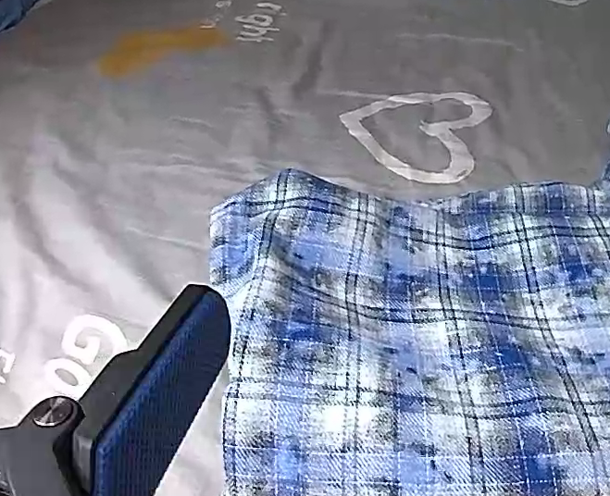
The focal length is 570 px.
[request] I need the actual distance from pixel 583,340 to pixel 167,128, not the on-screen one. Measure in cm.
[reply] 33.1 cm
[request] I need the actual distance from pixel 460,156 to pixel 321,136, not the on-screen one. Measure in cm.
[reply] 10.3 cm
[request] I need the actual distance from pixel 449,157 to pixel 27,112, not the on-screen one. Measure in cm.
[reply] 36.5 cm
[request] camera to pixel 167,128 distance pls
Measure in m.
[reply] 0.429 m
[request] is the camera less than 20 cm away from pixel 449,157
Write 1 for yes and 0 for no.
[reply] 0
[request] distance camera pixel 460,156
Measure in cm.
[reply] 38.6 cm
